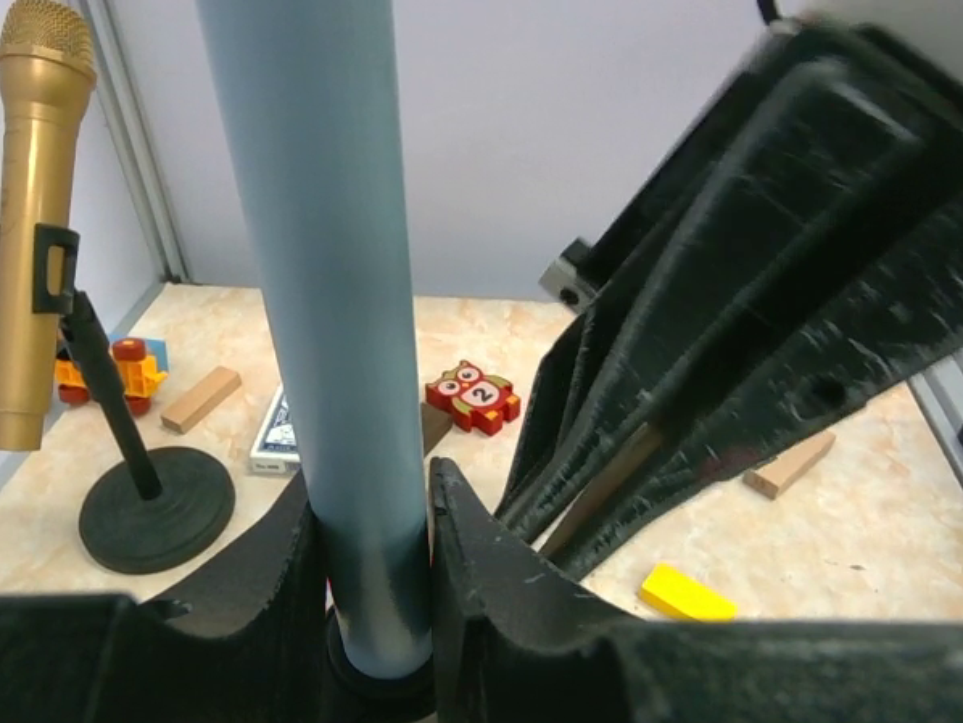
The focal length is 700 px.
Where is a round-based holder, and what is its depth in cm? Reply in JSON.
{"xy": [145, 535], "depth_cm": 48.4}
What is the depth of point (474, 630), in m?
0.075
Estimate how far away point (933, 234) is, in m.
0.116
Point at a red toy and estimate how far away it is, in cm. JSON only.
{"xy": [482, 403], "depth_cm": 55.7}
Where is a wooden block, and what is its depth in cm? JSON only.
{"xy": [182, 414], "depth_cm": 58.7}
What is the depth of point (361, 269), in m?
0.080
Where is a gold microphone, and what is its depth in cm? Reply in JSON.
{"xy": [45, 68], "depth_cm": 34.4}
